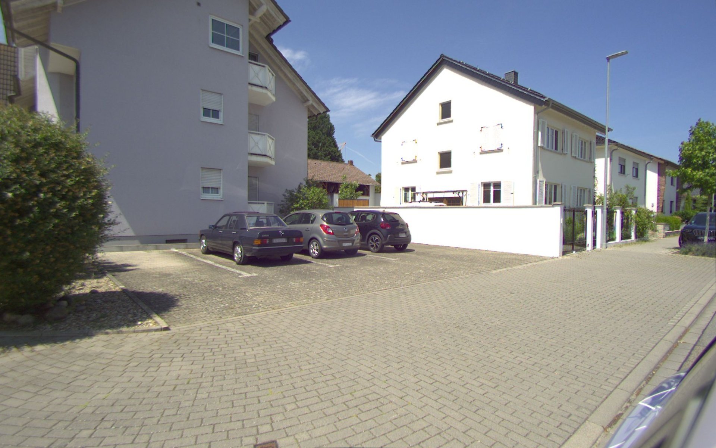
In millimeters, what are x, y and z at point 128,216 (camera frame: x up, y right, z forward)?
(107, -7618, 12533)

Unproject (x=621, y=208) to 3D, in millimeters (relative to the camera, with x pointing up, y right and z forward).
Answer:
(504, 13064, 18021)

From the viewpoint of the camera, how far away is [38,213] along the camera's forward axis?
13.1 feet

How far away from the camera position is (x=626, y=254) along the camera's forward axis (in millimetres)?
13911

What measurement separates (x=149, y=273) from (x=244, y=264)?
7.43ft

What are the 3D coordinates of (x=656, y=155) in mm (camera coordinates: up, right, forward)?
(5431, 26490, 32336)

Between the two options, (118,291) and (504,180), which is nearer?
(118,291)

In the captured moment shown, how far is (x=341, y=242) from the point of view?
37.2 feet

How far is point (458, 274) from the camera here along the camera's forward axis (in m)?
8.80

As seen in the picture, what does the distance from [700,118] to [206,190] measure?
2056 cm

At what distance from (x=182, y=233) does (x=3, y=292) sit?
9.87m

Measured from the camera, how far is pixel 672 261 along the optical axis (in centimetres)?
1226

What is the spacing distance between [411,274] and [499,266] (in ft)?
9.85

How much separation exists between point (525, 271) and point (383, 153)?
674 inches

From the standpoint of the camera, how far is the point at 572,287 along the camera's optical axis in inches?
300

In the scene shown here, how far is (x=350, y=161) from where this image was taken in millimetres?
41671

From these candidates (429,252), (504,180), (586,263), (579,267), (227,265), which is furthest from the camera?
(504,180)

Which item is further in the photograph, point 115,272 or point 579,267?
point 579,267

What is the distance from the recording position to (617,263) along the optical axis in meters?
11.4

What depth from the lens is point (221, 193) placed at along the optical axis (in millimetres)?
14657

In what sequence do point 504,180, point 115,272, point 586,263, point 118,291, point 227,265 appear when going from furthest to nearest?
point 504,180 → point 586,263 → point 227,265 → point 115,272 → point 118,291

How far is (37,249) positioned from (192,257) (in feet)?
22.7

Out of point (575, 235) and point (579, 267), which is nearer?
point (579, 267)
